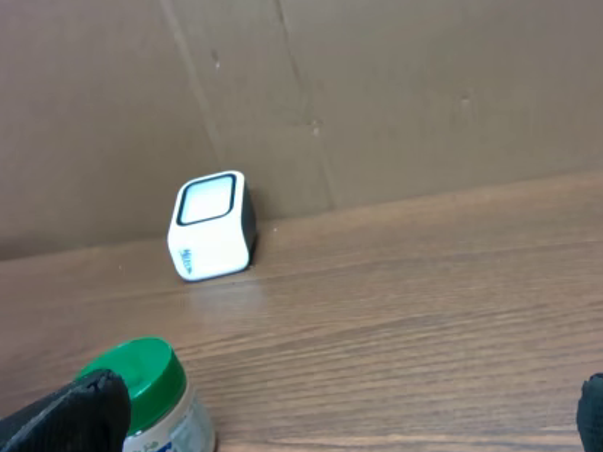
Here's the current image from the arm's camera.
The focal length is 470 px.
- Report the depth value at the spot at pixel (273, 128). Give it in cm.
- I'd estimate 62.5 cm.
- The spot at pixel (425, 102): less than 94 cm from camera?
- yes
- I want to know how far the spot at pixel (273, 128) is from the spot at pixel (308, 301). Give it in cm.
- My estimate is 26.1 cm.
